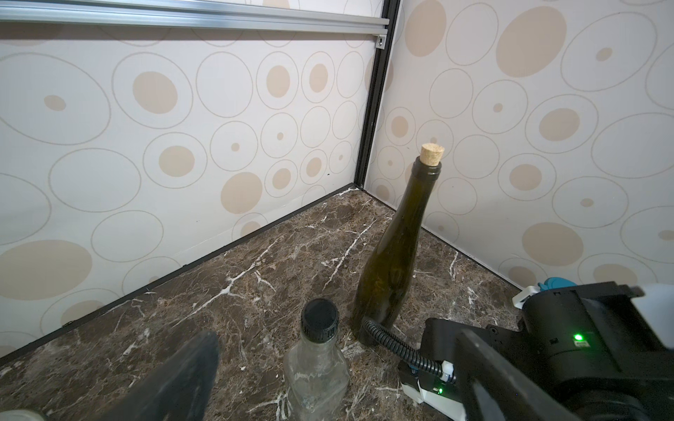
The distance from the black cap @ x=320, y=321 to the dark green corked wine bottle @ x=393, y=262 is 7 inches.
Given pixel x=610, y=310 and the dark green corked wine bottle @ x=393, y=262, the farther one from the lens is the dark green corked wine bottle @ x=393, y=262.
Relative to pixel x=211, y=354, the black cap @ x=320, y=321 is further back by 3 inches.
